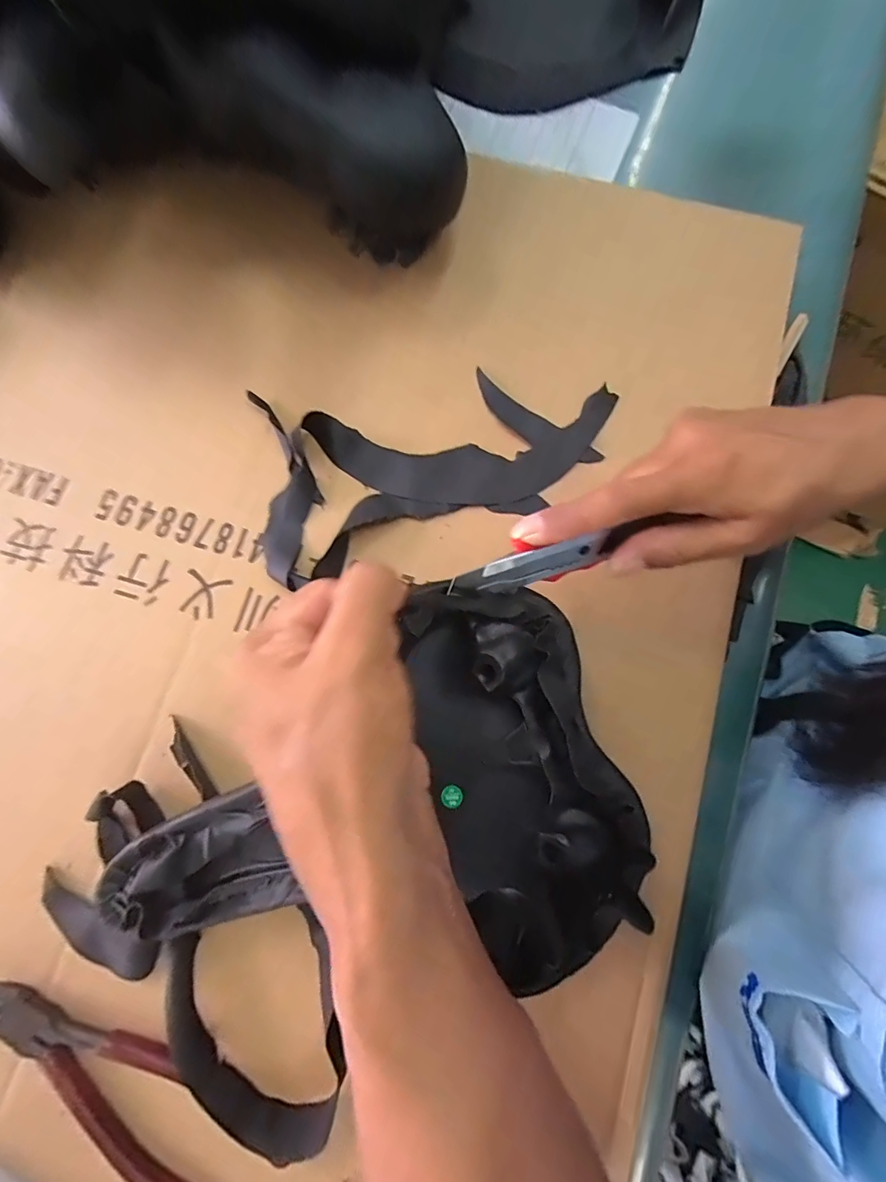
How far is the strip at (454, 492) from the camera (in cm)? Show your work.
Edge pixels: (280, 492), (601, 460)
Actual size ≈ 19.6 cm
Size in the image = √((601 - 280)² + (492 - 460)²) = 323 px
Focal length ≈ 490 px
Depth = focal length × actual size / size in the image = 490 × 19.6 / 323 = 29.7 cm
